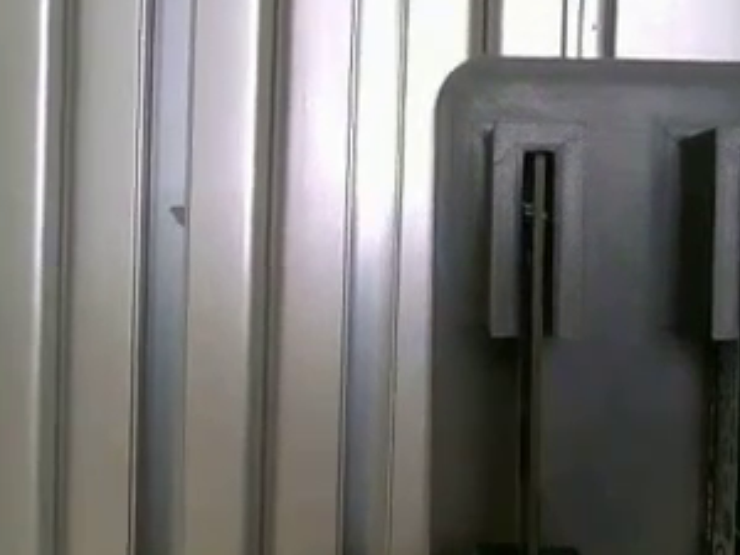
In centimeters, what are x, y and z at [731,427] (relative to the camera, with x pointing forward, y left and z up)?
(16.3, -6.2, -2.6)

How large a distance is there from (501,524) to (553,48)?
0.091m

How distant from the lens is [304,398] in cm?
18.9

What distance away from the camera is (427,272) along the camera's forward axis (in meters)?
0.185

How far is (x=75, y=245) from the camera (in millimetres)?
190

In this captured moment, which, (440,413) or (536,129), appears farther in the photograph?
(440,413)

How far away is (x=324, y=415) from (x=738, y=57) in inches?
4.14

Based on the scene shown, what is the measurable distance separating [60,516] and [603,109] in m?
0.129

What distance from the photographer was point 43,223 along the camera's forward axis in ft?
0.623

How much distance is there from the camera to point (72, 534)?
19.1 centimetres

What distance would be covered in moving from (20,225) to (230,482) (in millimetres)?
63

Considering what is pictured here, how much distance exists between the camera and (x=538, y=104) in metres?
0.178

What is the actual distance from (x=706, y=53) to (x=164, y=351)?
0.119m

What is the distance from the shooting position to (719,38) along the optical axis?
18.1 cm

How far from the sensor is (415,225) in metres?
0.185

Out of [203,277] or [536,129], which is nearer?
[536,129]

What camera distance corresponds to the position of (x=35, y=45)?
189 millimetres

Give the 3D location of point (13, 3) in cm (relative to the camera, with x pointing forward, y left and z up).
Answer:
(18.9, 6.7, 5.2)

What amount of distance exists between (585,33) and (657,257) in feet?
0.150

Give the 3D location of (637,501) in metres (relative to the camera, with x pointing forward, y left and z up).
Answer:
(0.178, -0.050, -0.042)

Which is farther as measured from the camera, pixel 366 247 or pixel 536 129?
pixel 366 247
